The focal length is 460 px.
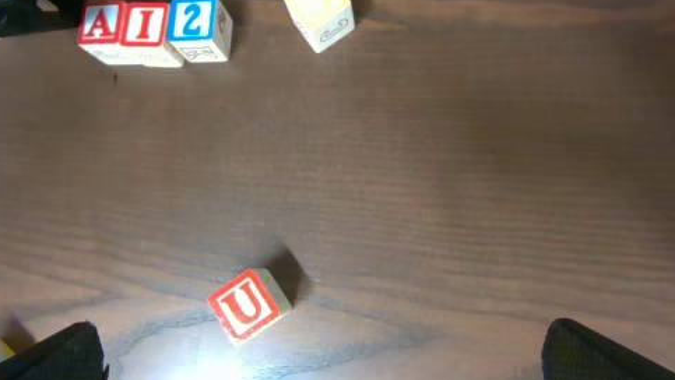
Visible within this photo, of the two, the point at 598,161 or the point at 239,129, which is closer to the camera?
the point at 598,161

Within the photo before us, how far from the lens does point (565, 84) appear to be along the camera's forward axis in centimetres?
26.6

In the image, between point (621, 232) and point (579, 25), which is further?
point (579, 25)

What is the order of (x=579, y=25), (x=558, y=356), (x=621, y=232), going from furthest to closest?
(x=579, y=25)
(x=621, y=232)
(x=558, y=356)

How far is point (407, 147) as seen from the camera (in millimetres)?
271

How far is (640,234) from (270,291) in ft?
0.659

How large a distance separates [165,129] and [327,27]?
124 mm

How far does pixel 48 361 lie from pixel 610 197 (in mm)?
267

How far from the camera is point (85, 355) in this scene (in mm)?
89

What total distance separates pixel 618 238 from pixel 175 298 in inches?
10.04

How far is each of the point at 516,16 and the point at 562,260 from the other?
0.146 m

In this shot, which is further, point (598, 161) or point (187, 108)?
point (187, 108)

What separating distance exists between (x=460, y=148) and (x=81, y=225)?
245 millimetres

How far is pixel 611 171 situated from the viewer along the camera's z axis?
25.5cm

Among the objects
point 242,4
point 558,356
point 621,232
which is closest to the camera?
point 558,356

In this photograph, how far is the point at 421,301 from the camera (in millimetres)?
256

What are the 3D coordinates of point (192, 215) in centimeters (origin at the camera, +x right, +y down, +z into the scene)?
(-9.2, 1.6, 28.1)

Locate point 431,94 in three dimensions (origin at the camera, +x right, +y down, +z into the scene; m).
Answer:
(0.056, -0.057, 0.275)

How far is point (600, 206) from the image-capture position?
253 mm

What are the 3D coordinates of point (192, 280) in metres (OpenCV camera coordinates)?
(-0.090, 0.055, 0.274)

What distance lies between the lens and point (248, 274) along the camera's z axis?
23.9 cm

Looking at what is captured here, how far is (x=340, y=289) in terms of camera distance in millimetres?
263

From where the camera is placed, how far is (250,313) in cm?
23.6
